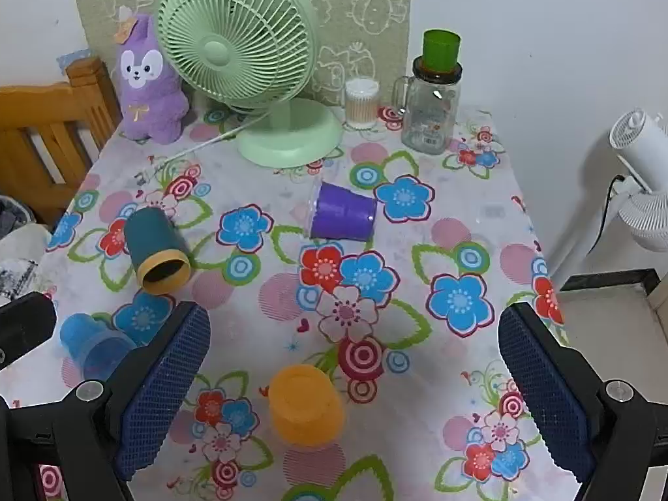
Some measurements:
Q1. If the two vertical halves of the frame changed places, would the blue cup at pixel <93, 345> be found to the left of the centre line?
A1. no

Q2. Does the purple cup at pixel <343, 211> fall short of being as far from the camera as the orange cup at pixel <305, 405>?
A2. no

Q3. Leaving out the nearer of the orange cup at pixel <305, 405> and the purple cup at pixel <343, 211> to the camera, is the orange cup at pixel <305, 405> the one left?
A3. no

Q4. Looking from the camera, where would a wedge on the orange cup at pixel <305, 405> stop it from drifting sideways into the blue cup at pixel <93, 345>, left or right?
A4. left

